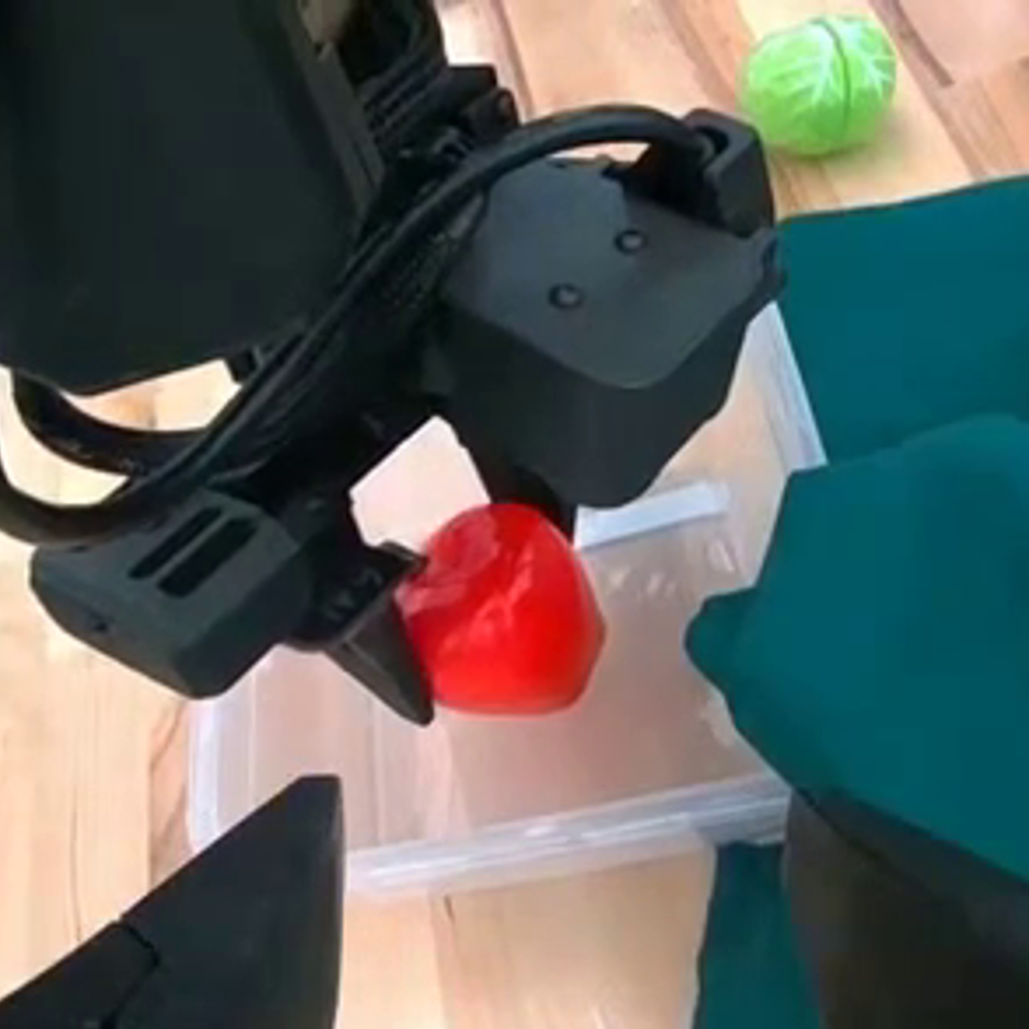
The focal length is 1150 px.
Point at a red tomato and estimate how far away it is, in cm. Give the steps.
Pixel: (498, 600)
Endpoints: (462, 516), (540, 711)
Apparent size = sqrt((540 - 462)^2 + (711 - 516)^2) = 210 px
Actual size ≈ 5.6 cm
Distance = focal length * actual size / apparent size = 1150 * 5.6 / 210 = 30.7 cm
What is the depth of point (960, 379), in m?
0.346
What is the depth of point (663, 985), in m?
0.293
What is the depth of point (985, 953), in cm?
7.7
